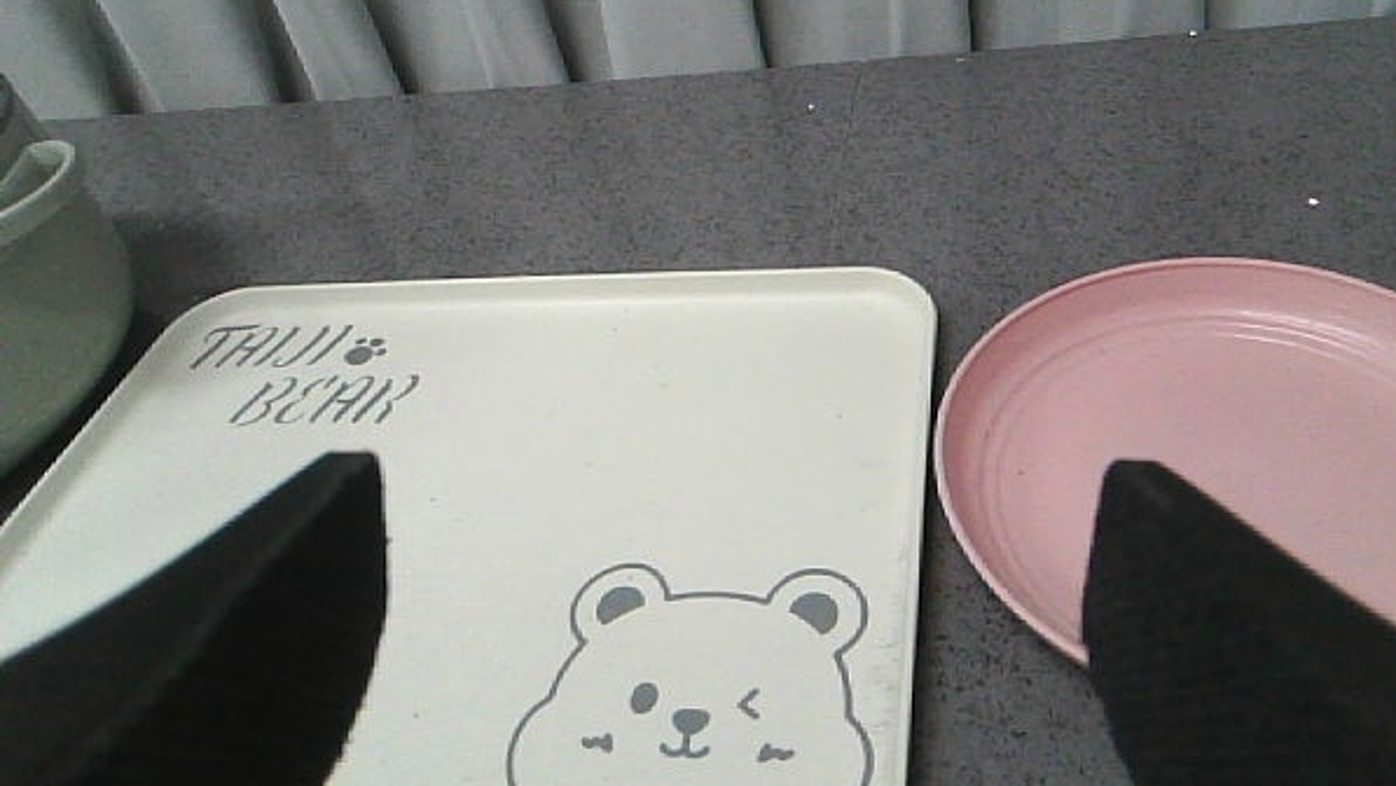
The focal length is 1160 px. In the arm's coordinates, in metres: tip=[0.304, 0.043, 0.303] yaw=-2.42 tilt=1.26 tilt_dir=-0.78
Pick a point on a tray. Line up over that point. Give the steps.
Tray: at (658, 476)
Spot straight below the gripper: below the image
Offset right in the image ≈ -0.078 m
Offset up in the image ≈ 0.223 m
Image right, in the arm's axes = (cos(yaw), sin(yaw)) = (cos(-2.42), sin(-2.42)) = (-0.751, -0.661)
Image up, in the arm's axes = (-sin(yaw), cos(yaw)) = (0.661, -0.751)
Move = offset right × image right + offset up × image up = -0.078 × (-0.751, -0.661) + 0.223 × (0.661, -0.751) = (0.206, -0.116) m
New position = tip + move = (0.304, 0.043) + (0.206, -0.116) = (0.510, -0.073) m
Distance to move = √(0.206² + (-0.116)²) = 0.236 m
Lined up to begin with (within 0.02 m)? 0.236 ≥ 0.02, so no
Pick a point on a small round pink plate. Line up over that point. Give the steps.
Small round pink plate: at (1322, 403)
Spot straight below the gripper: below the image
Offset right in the image ≈ 0.168 m
Offset up in the image ≈ 0.217 m
Image right, in the arm's axes = (cos(yaw), sin(yaw)) = (cos(-2.42), sin(-2.42)) = (-0.751, -0.661)
Image up, in the arm's axes = (-sin(yaw), cos(yaw)) = (0.661, -0.751)
Move = offset right × image right + offset up × image up = 0.168 × (-0.751, -0.661) + 0.217 × (0.661, -0.751) = (0.017, -0.274) m
New position = tip + move = (0.304, 0.043) + (0.017, -0.274) = (0.321, -0.231) m
Distance to move = √(0.017² + (-0.274)²) = 0.275 m
Lined up to begin with (within 0.02 m)? 0.275 ≥ 0.02, so no
